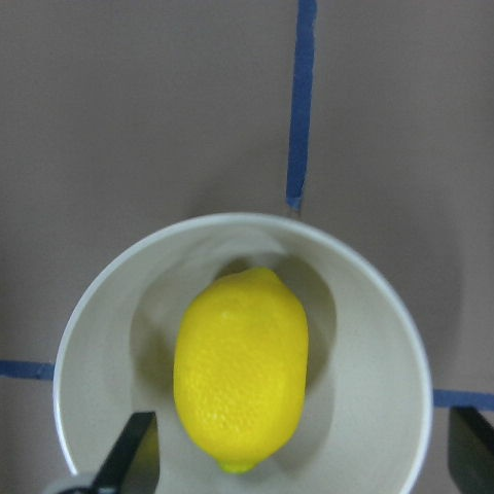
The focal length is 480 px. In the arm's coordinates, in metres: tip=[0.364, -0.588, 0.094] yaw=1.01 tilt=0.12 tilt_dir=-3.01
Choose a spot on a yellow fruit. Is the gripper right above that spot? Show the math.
Yellow fruit: pixel (240, 360)
Where the gripper would land: (300, 375)
Gap right in the image: about -0.026 m
Gap up in the image: about 0.009 m
Image right, in the arm's axes = (cos(yaw), sin(yaw)) = (cos(1.01), sin(1.01)) = (0.532, 0.847)
Image up, in the arm's axes = (-sin(yaw), cos(yaw)) = (-0.847, 0.532)
Move = gap right * image right + gap up * image up = -0.026 * (0.532, 0.847) + 0.009 * (-0.847, 0.532) = (-0.021, -0.017) m
Goal = tip + move = (0.364, -0.588) + (-0.021, -0.017) = (0.343, -0.605) m
Distance to move = sqrt((-0.021)^2 + (-0.017)^2) = 0.027 m
Lined up (within 0.02 m)? 0.027 >= 0.02, so no
